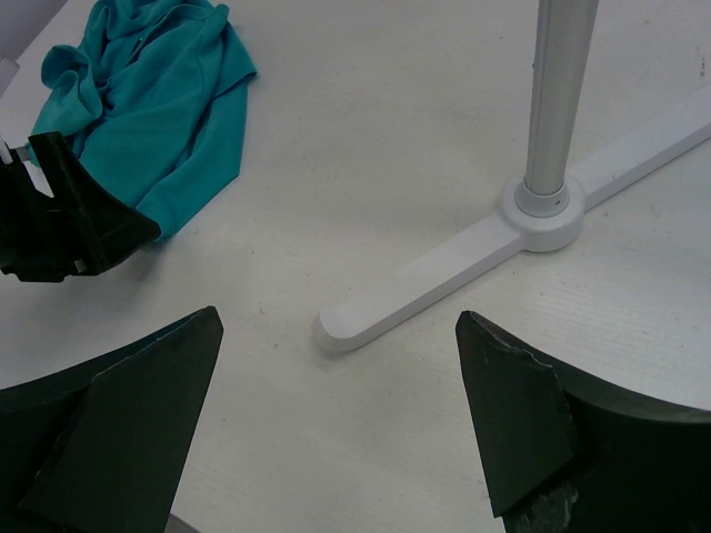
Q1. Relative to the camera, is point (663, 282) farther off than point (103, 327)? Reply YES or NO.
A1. NO.

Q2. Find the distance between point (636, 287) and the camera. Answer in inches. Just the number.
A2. 11.5

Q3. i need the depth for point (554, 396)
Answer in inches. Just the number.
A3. 3.1

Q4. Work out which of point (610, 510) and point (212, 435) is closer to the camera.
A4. point (610, 510)

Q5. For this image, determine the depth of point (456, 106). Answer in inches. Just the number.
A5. 15.5

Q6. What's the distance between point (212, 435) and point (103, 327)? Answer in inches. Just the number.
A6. 6.0

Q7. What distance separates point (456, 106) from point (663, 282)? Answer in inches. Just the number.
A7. 8.8

